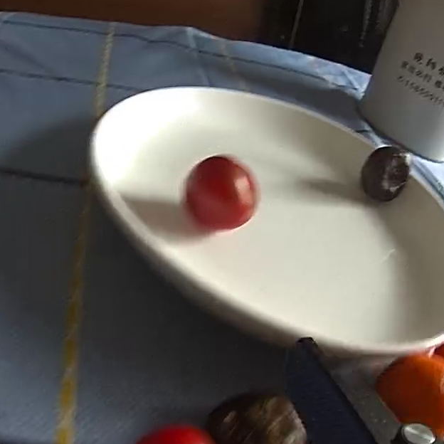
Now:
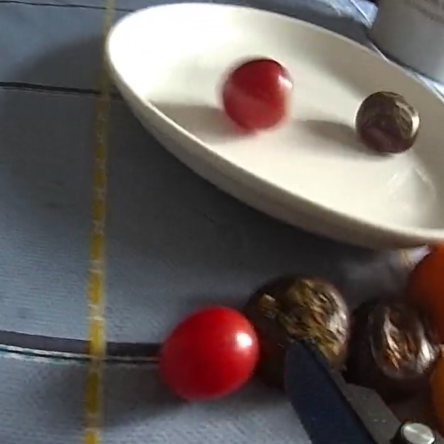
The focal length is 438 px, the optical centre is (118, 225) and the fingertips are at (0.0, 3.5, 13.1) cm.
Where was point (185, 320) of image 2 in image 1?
[149, 434]
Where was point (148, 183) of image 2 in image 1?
[122, 285]
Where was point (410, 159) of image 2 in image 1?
[386, 250]
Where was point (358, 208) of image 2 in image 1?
[327, 311]
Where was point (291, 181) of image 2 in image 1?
[254, 291]
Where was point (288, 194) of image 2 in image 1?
[250, 307]
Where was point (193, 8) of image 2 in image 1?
[182, 94]
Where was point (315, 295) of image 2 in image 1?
[274, 414]
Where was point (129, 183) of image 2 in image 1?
[106, 286]
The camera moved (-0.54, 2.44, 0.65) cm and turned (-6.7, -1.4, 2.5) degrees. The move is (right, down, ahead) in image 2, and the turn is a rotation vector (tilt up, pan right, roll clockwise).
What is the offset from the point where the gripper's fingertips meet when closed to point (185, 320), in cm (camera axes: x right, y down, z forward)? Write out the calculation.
In image 1: (149, 434)
Lens distortion: too large to triangulate
Depth by eye ≈ 13.1 cm
Right of the camera = (x - centre x) * depth / focal length = (185 - 118) * 13.1 / 438 = 2.0 cm
Down from the camera = (y - centre y) * depth / focal length = (320 - 225) * 13.1 / 438 = 2.8 cm
Offset = (right, down, depth) - fingertips = (2.0, 2.8, 13.1) - (0.0, 3.5, 13.1) = (2.0, -0.7, 0.0) cm
Would the fingertips close on that exact spot? maybe
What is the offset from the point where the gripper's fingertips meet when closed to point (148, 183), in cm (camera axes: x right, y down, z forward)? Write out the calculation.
In image 1: (122, 285)
Lens distortion: small
Without the rotation = (122, 285) rotated by (6.7, 1.4, -2.5) degrees = (134, 233)
Disparity in y = 233 - 183 = 50 px
Pixels from centre = 233 - 225 = 8 px
Depth = (focal length * move down - pixels from centre * move ahead) / disparity = (438 * 2.44 - 8 * 0.65) / 50 = (1068.72 - 5.2) / 50 = 1063.52 / 50 = 21.3 cm
Right of the camera = (x - centre x) * depth / focal length = (148 - 118) * 21.3 / 438 = 1.5 cm
Down from the camera = (y - centre y) * depth / focal length = (183 - 225) * 21.3 / 438 = -2.0 cm
Offset = (right, down, depth) - fingertips = (1.5, -2.0, 21.3) - (0.0, 3.5, 13.1) = (1.5, -5.5, 8.2) cm
Would the fingertips close on that exact spot? no
